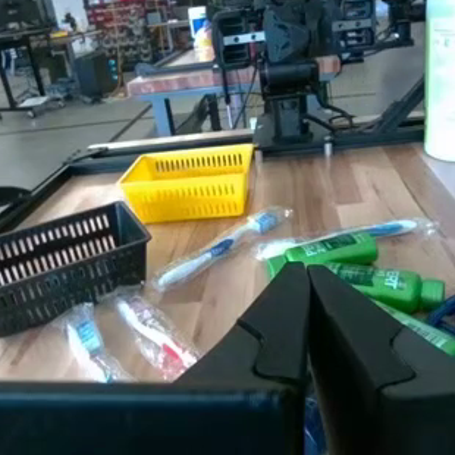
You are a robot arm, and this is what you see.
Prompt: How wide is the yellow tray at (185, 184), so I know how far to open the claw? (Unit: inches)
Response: roughly 5.8 in

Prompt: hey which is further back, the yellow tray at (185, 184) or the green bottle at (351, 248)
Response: The yellow tray sits farther back.

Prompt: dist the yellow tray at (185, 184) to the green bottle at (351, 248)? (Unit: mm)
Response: I get 231 mm.

